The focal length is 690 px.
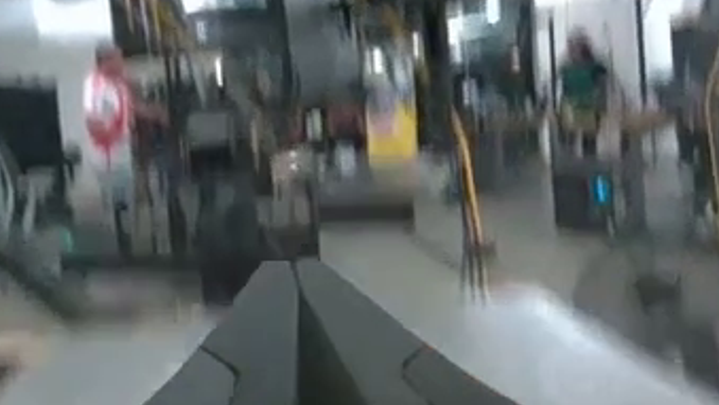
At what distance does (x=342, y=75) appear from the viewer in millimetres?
1458

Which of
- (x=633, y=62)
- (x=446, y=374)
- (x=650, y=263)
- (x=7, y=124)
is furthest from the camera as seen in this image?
(x=633, y=62)

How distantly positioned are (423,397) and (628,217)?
522.9 centimetres

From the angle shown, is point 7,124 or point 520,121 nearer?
point 7,124

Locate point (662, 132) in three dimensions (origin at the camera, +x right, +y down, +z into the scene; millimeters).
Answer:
(1948, -468, 4928)

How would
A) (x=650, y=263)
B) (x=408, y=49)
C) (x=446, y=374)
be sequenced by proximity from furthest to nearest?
1. (x=650, y=263)
2. (x=408, y=49)
3. (x=446, y=374)

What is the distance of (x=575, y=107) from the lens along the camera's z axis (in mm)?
5162

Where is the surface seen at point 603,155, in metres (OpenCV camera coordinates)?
(1.644, -0.330, 5.124)

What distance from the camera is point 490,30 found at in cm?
532.0

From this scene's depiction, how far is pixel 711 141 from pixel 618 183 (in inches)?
23.41

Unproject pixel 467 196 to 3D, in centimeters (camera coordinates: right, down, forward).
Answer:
(21.9, -1.5, 152.3)

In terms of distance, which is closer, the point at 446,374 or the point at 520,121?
the point at 446,374

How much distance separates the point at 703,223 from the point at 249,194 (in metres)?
4.757

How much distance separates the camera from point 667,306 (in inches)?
106.52

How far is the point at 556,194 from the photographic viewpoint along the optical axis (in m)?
5.244

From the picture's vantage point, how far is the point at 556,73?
519.5 cm

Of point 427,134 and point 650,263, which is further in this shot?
point 650,263

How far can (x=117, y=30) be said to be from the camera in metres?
4.319

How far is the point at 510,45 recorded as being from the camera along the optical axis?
17.381ft

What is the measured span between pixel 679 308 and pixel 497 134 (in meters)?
2.858

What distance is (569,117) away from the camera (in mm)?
5180

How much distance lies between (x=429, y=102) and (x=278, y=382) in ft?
4.992

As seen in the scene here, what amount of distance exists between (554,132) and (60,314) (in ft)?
15.855
